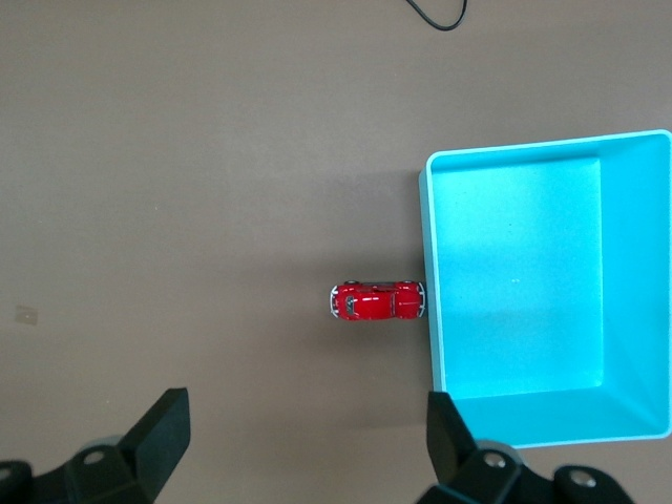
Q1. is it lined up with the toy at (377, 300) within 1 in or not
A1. No

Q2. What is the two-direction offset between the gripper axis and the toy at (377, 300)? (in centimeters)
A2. You'd move 5.8 cm to the right and 2.9 cm down.

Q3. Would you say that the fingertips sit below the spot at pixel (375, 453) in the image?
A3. No.

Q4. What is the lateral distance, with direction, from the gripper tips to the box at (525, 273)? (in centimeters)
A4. Approximately 24.9 cm to the right.

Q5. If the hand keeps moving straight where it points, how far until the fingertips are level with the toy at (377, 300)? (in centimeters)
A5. 29.8 cm from the fingertips.

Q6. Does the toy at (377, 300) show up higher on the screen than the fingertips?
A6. Yes.

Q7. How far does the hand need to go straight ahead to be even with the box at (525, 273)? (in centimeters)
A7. Looks like 34.4 cm.

